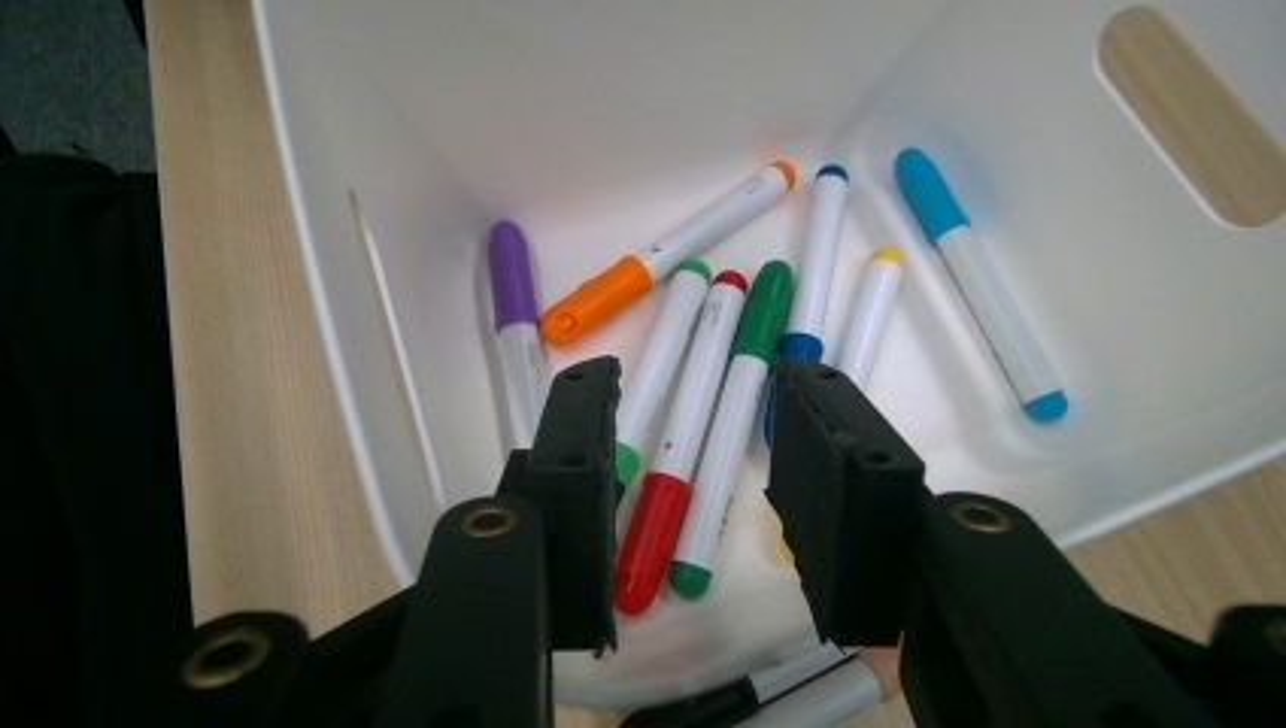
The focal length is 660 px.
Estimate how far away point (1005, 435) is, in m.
0.265
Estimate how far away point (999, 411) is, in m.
0.268
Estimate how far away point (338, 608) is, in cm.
22.1
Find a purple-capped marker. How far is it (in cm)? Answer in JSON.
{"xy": [508, 250], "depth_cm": 25.7}
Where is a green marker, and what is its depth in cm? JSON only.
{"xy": [762, 326], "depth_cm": 25.5}
